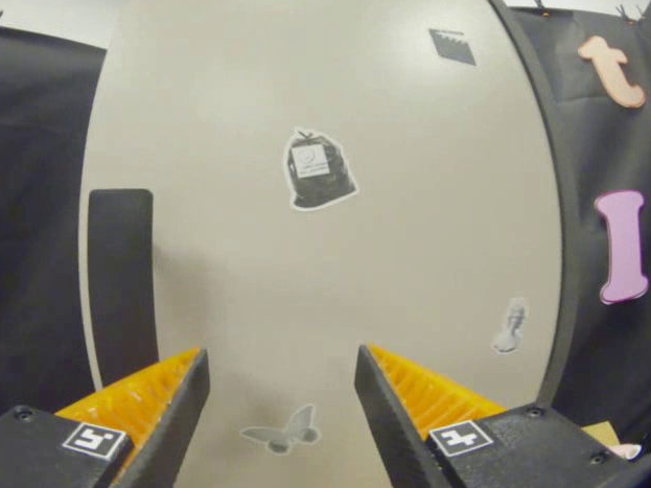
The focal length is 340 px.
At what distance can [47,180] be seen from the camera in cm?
73.5

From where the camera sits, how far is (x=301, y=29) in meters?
0.206

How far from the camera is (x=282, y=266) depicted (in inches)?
7.62

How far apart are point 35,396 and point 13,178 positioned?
76.5cm

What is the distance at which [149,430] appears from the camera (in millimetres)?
79

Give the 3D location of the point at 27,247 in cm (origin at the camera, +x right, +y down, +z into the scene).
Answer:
(-83.5, 2.9, 67.3)

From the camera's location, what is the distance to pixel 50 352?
59.8 centimetres

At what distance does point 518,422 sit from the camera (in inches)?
2.90

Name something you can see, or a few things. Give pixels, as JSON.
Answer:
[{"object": "grey butterfly sticker", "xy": [283, 438]}, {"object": "black bag-shaped sticker", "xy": [319, 169]}, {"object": "door", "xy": [325, 277]}]

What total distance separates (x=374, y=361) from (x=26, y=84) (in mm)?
1071

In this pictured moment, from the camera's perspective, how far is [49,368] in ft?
1.922

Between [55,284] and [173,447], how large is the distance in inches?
33.96

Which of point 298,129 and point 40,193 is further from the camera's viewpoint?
point 40,193

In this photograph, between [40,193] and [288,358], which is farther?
[40,193]

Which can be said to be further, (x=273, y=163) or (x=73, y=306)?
(x=73, y=306)

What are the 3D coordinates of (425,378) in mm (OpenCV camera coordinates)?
(40, 59, 117)

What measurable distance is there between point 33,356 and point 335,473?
87.7cm

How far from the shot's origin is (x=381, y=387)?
0.118 metres
